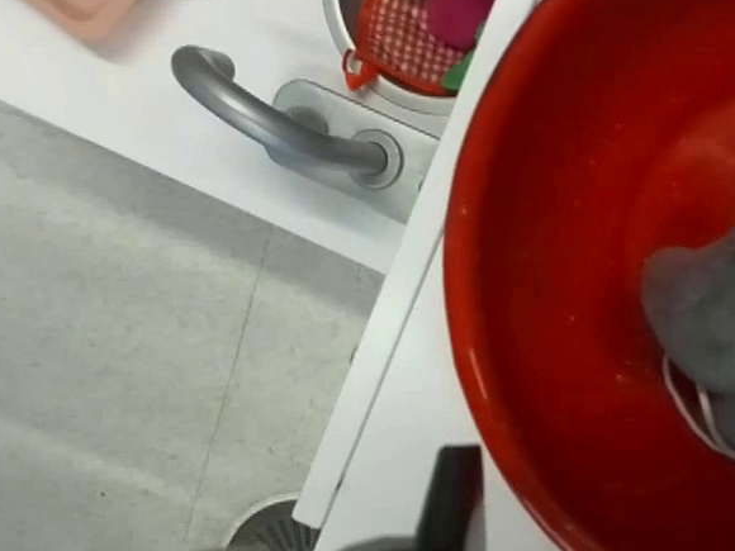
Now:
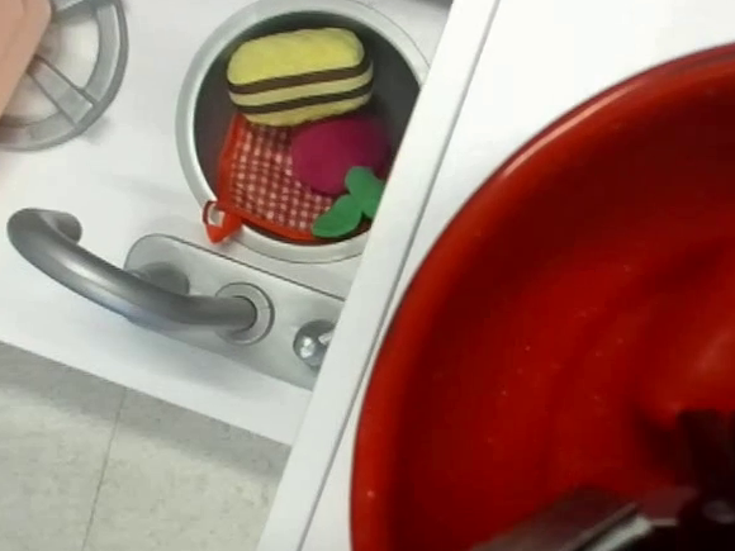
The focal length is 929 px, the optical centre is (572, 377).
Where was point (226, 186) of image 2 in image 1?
[364, 36]
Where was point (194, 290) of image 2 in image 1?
[332, 132]
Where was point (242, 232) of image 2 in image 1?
[378, 81]
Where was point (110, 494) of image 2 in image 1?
[254, 333]
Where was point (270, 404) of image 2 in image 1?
[396, 247]
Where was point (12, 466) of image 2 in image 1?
[169, 301]
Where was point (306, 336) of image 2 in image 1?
hidden
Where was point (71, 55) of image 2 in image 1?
out of view
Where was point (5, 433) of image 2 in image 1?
[164, 271]
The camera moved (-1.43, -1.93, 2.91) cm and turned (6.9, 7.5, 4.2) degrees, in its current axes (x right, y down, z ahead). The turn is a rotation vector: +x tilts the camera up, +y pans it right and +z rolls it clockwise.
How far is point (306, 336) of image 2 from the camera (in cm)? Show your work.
In image 1: hidden, so can't triangulate
Estimated depth ≈ 55.5 cm
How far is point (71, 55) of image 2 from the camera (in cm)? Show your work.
In image 1: out of view, so can't triangulate
Estimated depth ≈ 57.0 cm
